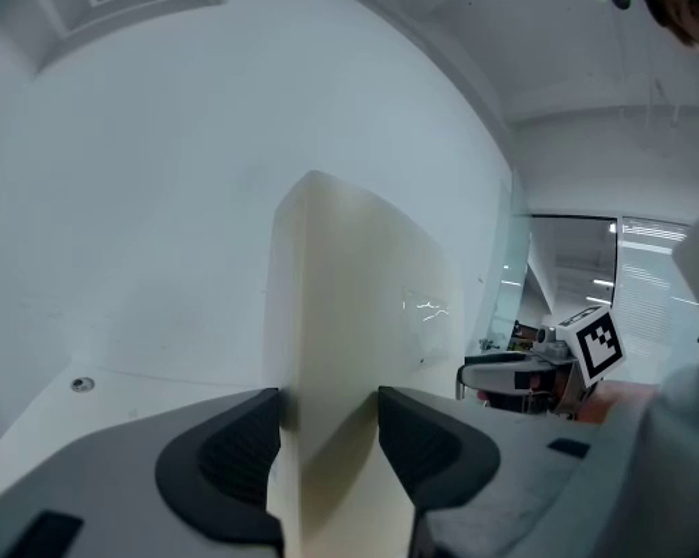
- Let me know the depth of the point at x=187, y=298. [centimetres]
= 45
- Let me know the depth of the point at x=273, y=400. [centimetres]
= 8
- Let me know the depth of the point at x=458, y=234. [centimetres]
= 109
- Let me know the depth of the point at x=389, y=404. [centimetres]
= 9
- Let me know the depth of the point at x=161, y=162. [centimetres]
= 37
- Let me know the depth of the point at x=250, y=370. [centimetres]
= 57
